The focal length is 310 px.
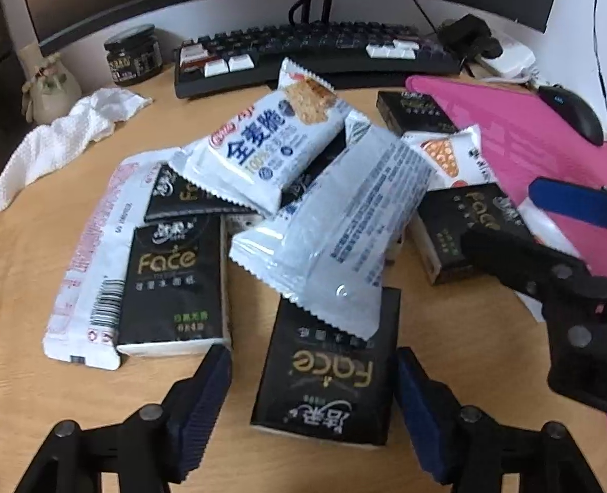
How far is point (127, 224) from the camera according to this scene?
0.153 m

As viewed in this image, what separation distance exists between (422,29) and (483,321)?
43.8 centimetres

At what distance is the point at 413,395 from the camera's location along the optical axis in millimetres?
85

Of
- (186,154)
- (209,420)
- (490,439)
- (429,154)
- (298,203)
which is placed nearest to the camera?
(490,439)

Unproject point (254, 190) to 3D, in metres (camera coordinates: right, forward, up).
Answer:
(-0.021, 0.129, 0.023)

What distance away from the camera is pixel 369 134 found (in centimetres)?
13.1

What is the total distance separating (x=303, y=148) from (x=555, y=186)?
0.442 feet

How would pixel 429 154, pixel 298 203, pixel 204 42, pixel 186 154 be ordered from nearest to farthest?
pixel 298 203, pixel 186 154, pixel 429 154, pixel 204 42

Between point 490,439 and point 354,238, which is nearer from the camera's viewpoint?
point 490,439

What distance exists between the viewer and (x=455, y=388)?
0.373ft

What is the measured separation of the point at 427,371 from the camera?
119 millimetres

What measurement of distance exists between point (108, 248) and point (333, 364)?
0.129 metres

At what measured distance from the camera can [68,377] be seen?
113mm

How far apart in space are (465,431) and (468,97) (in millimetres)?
311

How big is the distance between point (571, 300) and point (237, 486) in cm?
12.9

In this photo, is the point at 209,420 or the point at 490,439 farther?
the point at 209,420

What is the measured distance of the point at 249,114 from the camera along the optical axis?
137mm

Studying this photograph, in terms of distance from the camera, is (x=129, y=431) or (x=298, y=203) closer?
(x=129, y=431)

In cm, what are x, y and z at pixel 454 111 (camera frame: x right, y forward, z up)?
(13.4, 24.0, 12.4)

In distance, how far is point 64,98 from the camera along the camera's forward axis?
25.6 cm

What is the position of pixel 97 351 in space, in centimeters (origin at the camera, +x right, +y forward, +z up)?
(-9.3, 11.2, -4.5)

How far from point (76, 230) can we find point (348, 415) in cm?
19.2

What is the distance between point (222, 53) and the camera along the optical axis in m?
0.260
